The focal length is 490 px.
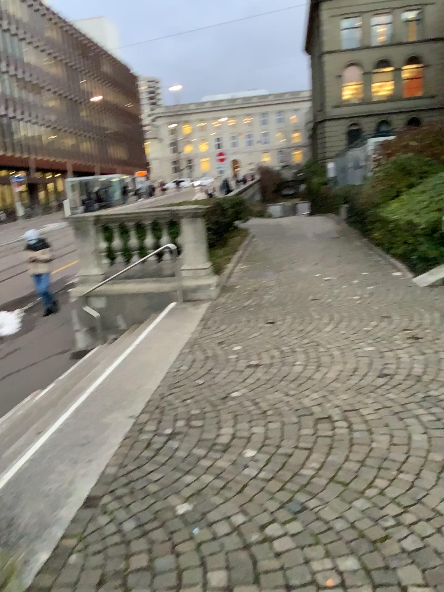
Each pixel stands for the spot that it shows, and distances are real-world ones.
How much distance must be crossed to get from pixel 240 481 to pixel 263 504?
25 cm

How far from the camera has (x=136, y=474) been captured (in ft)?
9.49

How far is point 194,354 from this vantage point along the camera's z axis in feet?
15.9

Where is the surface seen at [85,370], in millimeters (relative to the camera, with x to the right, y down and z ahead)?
(-1350, 803, 4875)

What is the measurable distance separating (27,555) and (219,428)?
145 cm

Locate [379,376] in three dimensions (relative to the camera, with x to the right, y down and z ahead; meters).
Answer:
(1.28, 0.71, 3.96)

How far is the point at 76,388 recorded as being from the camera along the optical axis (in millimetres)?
4402

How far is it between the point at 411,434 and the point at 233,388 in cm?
145

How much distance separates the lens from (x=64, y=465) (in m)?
3.06

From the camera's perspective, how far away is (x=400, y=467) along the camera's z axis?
2664mm

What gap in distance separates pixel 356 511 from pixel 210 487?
0.79 metres

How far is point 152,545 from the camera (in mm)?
2277

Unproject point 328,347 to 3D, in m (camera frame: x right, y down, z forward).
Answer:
(1.05, 0.56, 4.77)

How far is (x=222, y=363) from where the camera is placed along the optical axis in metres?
4.57

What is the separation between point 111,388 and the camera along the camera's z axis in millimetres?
4242

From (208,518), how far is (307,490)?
1.76 feet

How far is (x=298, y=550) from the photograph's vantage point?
2133 mm
